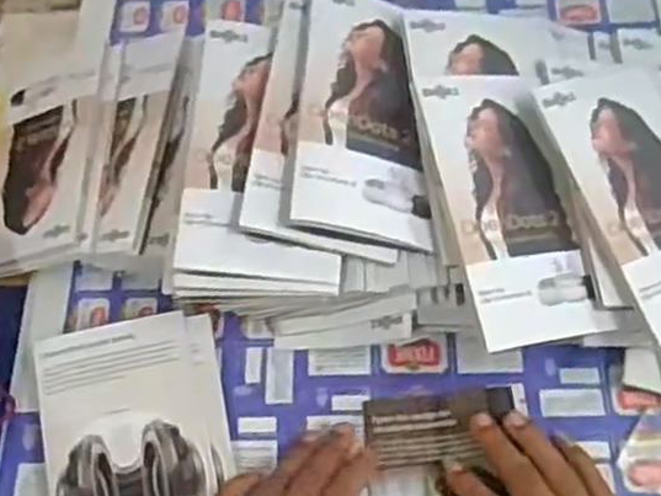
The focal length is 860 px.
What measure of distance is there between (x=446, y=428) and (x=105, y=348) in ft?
0.758

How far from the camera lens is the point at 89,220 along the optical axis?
591mm

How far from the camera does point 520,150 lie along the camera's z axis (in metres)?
0.549

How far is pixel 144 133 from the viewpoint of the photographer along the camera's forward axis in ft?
1.993

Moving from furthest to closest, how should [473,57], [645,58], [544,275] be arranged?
[645,58]
[473,57]
[544,275]

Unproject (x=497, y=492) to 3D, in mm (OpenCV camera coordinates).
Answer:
(99, 145, 505)

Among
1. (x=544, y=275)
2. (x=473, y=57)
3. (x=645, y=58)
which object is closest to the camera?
(x=544, y=275)

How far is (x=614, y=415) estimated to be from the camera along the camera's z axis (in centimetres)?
55.0

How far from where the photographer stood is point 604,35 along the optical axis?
655mm

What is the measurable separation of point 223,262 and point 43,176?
0.180 m

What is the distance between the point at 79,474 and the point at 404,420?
0.678 feet

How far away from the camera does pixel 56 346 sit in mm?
571

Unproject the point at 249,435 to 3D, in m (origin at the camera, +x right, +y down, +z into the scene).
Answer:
(-0.053, 0.122, 0.556)

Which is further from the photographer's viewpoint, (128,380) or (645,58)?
(645,58)

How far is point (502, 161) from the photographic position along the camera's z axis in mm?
541

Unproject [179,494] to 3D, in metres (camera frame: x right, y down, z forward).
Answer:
(-0.093, 0.152, 0.527)

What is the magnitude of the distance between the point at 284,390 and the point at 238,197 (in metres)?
0.136

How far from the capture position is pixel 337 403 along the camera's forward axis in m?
0.565

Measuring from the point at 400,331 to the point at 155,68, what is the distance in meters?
0.269

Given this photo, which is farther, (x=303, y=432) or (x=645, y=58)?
(x=645, y=58)

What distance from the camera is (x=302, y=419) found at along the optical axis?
56.2 centimetres

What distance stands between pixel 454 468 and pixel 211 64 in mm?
303
